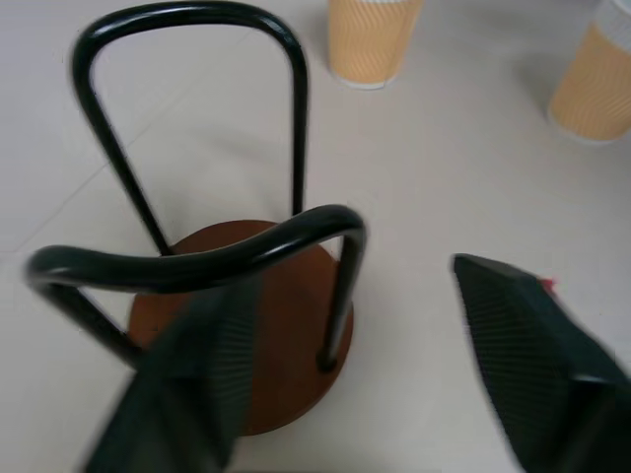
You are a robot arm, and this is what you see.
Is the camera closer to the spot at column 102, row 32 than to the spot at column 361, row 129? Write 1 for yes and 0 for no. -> 1
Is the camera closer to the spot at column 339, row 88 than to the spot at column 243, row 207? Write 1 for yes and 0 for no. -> 0
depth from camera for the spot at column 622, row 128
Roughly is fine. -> 26 cm
